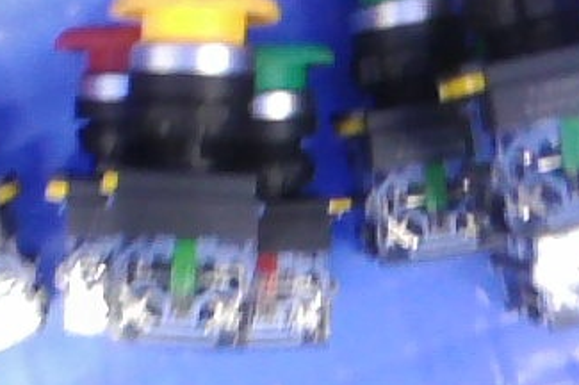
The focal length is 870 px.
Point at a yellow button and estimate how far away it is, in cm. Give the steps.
Position in the image: (173, 11)
Endpoints: (111, 10), (278, 16)
Span in pixels = sqrt((278 - 111)**2 + (16 - 10)**2) = 167 px
Actual span ~ 3.7 cm
Distance = focal length * actual span / span in pixels = 870 * 3.7 / 167 = 19.3 cm
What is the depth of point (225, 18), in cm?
19.3
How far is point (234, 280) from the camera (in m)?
0.20
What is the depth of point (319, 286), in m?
0.23
